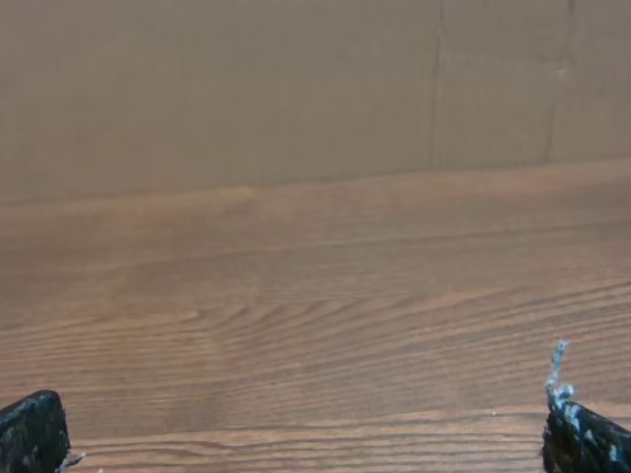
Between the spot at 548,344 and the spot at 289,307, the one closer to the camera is the spot at 548,344.
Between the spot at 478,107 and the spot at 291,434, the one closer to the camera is the spot at 291,434.
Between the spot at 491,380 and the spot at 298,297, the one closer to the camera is the spot at 491,380.
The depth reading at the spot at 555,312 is 36.9 centimeters.
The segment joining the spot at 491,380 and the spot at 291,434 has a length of 13.3 centimeters.
